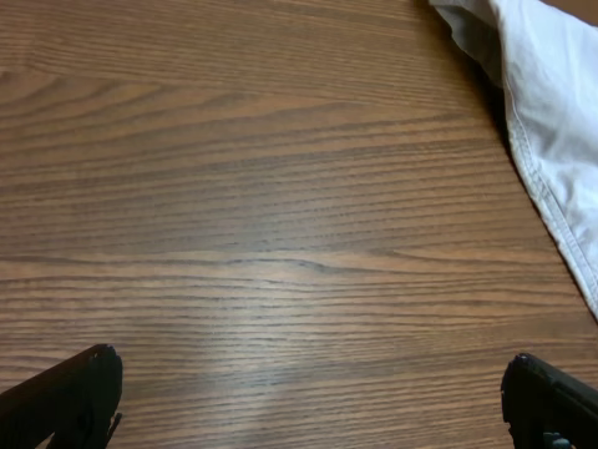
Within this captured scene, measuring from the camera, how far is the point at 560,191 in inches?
12.95

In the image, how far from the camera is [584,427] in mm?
66

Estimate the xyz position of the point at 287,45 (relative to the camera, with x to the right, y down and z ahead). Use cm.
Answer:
(-0.9, -14.1, 32.1)

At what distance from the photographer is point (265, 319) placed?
251 mm

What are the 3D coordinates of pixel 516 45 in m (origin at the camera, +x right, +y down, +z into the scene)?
(0.167, -0.137, 0.301)

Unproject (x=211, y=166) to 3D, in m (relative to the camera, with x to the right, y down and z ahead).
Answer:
(-0.058, -0.039, 0.274)

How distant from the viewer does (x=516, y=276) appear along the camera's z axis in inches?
12.02

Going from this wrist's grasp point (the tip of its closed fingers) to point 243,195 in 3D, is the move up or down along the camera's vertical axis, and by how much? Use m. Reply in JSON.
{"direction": "up", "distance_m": 0.054}

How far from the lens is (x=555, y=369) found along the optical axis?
79 mm

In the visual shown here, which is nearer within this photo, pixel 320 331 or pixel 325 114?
pixel 320 331

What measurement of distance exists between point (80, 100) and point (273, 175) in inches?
5.24

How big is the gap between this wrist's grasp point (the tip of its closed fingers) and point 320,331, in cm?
16.6

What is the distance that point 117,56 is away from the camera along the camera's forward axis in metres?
0.282

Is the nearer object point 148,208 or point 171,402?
point 171,402

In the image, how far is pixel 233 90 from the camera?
11.65 inches

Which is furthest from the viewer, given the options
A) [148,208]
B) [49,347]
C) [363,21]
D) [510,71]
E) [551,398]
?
[363,21]

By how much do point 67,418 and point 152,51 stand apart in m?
0.272

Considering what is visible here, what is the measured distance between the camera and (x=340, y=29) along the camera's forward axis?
1.113 ft

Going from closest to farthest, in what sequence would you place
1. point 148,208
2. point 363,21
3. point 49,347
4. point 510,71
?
point 49,347 < point 148,208 < point 510,71 < point 363,21

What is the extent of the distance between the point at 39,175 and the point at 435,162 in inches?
10.84

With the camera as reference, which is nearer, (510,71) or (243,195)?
(243,195)

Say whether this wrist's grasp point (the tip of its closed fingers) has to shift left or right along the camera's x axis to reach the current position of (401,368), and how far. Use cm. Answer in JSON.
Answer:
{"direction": "right", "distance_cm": 6.5}

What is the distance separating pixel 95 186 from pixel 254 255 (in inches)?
4.17

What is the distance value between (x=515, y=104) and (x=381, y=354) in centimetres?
22.7

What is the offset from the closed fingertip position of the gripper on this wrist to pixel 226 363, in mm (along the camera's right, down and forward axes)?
(-45, 47, 143)

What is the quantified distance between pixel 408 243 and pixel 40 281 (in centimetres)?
23.2

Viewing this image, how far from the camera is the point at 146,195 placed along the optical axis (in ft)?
0.845
